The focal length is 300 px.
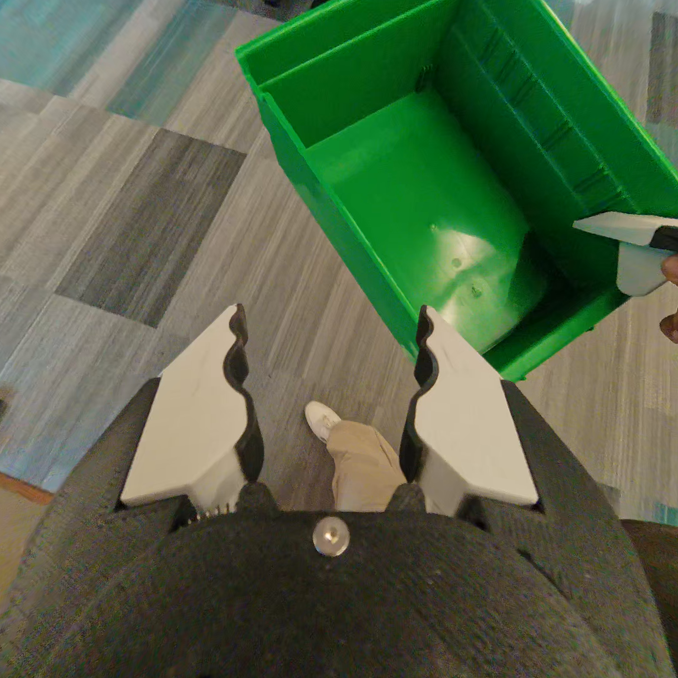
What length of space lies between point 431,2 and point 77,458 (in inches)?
57.85

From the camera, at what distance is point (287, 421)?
3.679ft

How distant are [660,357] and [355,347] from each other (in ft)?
4.117

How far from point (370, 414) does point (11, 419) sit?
1310 mm

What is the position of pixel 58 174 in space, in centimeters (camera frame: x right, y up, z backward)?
(-128.2, 75.6, -134.3)

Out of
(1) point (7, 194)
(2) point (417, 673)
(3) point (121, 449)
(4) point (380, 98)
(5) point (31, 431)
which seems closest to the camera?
(2) point (417, 673)

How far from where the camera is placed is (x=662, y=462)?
1.135 metres

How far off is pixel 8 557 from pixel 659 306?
6.808 feet

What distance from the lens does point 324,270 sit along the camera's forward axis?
127.9 centimetres

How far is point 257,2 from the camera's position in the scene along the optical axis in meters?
1.672

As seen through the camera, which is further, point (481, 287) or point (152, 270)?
point (152, 270)

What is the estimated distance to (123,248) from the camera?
4.156 feet

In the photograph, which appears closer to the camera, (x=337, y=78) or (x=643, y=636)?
(x=643, y=636)

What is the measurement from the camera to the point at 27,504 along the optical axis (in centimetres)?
42.4

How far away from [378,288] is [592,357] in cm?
143.3

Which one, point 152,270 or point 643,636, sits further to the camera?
point 152,270

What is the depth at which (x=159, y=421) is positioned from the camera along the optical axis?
7.5 centimetres

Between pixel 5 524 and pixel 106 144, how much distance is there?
5.467ft

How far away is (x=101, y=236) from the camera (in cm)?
127.7

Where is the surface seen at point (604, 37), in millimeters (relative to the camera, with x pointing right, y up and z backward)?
(1546, 1759, -1708)

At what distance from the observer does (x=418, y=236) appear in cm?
29.1

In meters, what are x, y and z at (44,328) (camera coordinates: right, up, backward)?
(-1.161, 0.045, -1.171)

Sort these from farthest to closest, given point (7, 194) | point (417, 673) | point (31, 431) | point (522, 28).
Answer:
point (7, 194)
point (31, 431)
point (522, 28)
point (417, 673)
